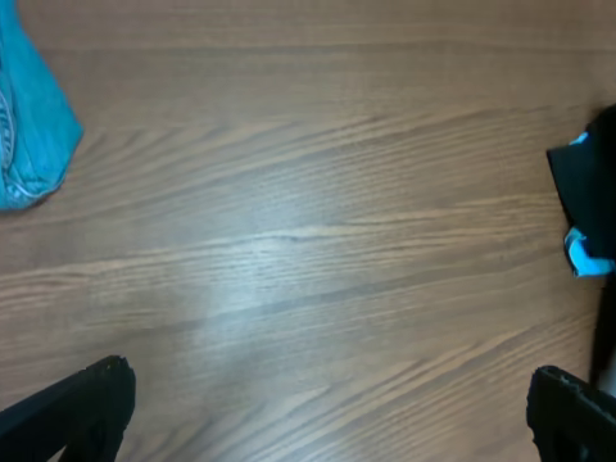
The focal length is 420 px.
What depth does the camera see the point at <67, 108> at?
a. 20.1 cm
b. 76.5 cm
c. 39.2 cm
c
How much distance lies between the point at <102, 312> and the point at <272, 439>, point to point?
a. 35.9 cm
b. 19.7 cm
b
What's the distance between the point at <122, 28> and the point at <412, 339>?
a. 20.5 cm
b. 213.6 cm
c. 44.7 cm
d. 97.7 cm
c
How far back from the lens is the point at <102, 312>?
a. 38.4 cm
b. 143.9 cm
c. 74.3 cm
a
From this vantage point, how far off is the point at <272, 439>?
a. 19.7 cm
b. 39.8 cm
b
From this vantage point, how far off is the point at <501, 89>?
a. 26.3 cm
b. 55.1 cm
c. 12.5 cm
b
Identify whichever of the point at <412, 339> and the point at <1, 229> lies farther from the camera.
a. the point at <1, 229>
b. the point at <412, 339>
b
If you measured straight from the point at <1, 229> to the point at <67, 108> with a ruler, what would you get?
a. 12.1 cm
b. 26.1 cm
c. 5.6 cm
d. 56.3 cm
a
